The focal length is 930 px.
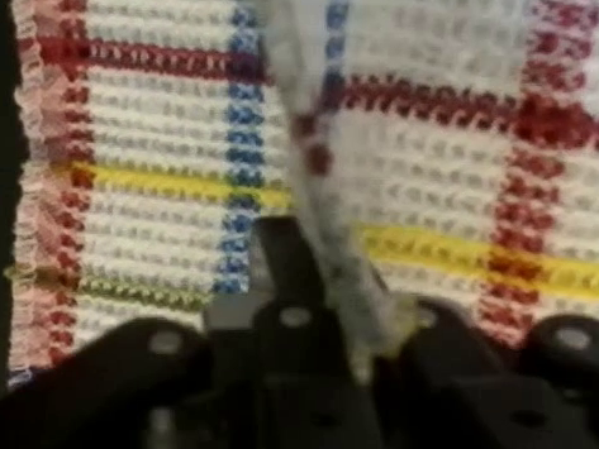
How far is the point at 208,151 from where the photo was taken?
20.6cm

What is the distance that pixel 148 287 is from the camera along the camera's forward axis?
217mm

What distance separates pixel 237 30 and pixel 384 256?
0.057 meters

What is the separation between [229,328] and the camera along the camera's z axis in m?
0.139

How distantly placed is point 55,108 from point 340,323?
3.93 inches

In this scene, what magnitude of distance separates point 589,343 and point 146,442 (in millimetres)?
58

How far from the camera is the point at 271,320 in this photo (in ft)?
0.425

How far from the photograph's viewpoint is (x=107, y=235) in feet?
0.701

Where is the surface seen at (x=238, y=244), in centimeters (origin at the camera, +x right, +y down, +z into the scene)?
(-1.4, 0.5, 21.2)

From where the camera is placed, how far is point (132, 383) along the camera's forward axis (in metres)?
0.110

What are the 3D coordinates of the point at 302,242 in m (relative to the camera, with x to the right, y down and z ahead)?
(0.000, 0.003, 0.162)

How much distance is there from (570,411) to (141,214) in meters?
0.126

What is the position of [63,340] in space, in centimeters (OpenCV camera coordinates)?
(-5.8, 2.9, 22.3)

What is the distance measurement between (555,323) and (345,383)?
3.9 centimetres

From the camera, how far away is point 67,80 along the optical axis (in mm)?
205

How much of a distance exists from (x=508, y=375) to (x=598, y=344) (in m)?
0.018

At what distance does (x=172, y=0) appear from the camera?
0.198 metres

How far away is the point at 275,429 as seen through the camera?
0.321ft
